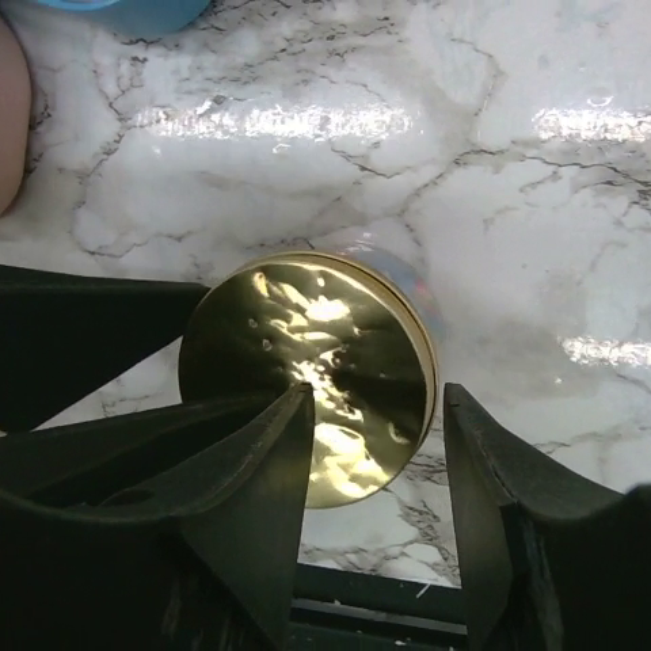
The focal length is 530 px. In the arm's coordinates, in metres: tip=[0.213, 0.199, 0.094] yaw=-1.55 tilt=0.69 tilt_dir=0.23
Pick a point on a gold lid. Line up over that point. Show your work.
Gold lid: pixel (297, 318)
Where the gripper would land: (385, 387)
Gap right in the image ≈ -0.026 m
Gap up in the image ≈ 0.021 m
Image right, in the arm's axes = (cos(yaw), sin(yaw)) = (cos(-1.55), sin(-1.55)) = (0.021, -1.000)
Image up, in the arm's axes = (-sin(yaw), cos(yaw)) = (1.000, 0.021)
Move = gap right × image right + gap up × image up = -0.026 × (0.021, -1.000) + 0.021 × (1.000, 0.021) = (0.020, 0.026) m
New position = tip + move = (0.213, 0.199) + (0.020, 0.026) = (0.233, 0.225) m
Length of the move = √(0.020² + 0.026²) = 0.033 m
Already lined up (within 0.02 m)? 0.033 ≥ 0.02, so no
